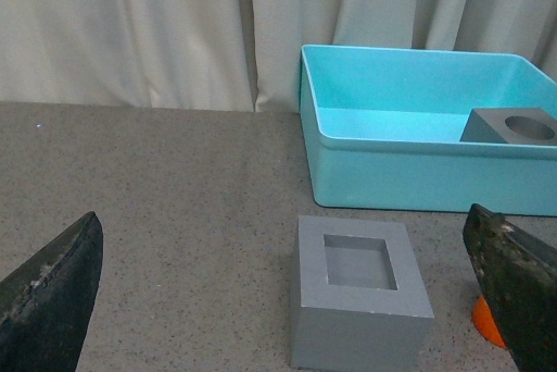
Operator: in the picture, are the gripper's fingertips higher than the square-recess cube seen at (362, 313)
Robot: yes
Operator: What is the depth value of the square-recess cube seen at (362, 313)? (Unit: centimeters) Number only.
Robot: 29.3
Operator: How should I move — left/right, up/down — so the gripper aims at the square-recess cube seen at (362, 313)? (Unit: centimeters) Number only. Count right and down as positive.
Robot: 7.5, 17.9
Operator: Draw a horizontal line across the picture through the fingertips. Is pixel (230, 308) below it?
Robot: yes
